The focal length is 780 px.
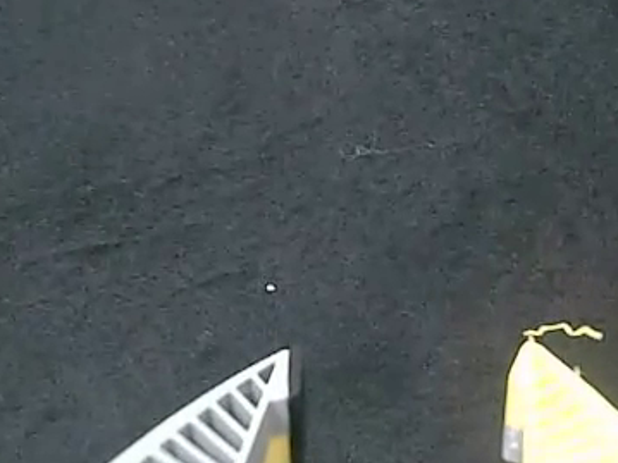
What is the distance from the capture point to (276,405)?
0.11 m

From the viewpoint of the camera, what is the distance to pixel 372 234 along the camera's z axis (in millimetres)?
213

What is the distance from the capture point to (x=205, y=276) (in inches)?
8.18

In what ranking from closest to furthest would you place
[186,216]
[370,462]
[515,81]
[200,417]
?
1. [200,417]
2. [370,462]
3. [186,216]
4. [515,81]

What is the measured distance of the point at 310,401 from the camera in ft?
0.63

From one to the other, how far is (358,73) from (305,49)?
1.9 cm

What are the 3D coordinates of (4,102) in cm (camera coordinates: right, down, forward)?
(-8.8, -3.8, 23.2)

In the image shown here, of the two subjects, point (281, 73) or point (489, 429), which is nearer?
point (489, 429)

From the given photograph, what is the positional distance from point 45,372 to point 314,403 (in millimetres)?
67

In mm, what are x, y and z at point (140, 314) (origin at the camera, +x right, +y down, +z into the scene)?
(-43, 21, 203)

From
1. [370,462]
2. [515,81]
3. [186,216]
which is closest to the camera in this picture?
[370,462]

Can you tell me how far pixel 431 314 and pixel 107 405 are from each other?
0.08 metres

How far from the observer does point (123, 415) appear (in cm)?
19.2

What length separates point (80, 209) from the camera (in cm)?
21.7

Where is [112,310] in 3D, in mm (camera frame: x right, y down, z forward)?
(-50, 20, 204)

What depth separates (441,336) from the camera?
200 millimetres

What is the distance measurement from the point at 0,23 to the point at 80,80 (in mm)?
34

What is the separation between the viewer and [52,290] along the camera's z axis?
20.6 cm

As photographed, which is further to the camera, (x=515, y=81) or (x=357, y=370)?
(x=515, y=81)

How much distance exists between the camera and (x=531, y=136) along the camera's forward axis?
0.23 m

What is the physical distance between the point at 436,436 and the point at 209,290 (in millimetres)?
69

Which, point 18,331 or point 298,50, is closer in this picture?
point 18,331

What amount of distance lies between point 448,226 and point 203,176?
7.0 centimetres
